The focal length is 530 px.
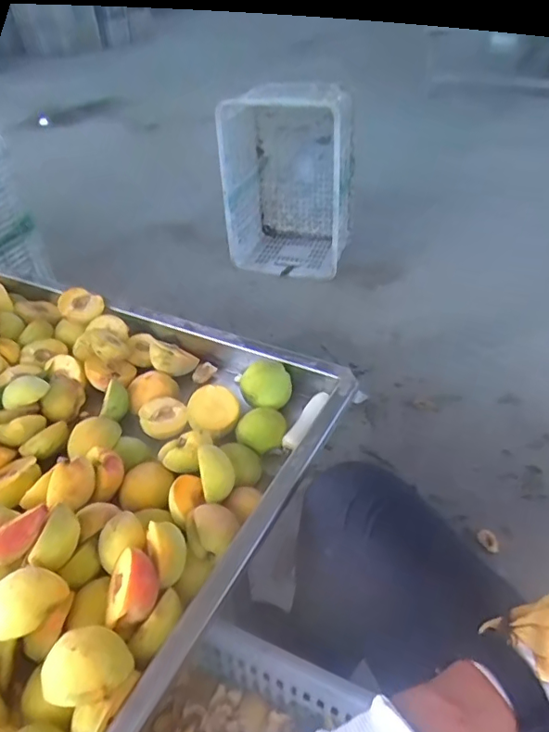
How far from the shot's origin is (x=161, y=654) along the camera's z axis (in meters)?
0.396

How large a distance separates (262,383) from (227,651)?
1.021 feet

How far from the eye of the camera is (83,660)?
373mm

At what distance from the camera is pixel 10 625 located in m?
0.397

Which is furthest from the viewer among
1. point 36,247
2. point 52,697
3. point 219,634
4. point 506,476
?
point 36,247

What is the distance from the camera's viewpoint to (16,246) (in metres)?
1.387

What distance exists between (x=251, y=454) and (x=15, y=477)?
249 millimetres

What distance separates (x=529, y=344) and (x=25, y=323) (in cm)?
112.0

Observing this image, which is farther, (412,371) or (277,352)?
(412,371)

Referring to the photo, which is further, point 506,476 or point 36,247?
point 36,247

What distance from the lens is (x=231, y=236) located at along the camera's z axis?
1648 millimetres

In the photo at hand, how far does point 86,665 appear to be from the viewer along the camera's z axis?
37.2 centimetres

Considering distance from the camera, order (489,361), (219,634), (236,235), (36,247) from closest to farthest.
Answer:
(219,634)
(489,361)
(36,247)
(236,235)

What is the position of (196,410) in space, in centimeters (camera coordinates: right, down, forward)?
(-9.1, 5.1, 60.7)

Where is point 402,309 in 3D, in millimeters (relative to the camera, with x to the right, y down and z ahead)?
(364, -161, 1487)

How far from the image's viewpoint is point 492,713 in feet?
0.900

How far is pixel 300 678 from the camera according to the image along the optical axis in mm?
552

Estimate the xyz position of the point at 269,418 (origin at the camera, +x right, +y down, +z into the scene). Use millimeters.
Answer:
(-6, 60, 605)

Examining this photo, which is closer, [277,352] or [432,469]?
[277,352]

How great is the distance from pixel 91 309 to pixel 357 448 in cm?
60.1

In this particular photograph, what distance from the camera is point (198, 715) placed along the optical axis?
0.598 metres

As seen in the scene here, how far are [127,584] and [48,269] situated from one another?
1.324m

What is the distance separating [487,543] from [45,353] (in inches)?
30.61
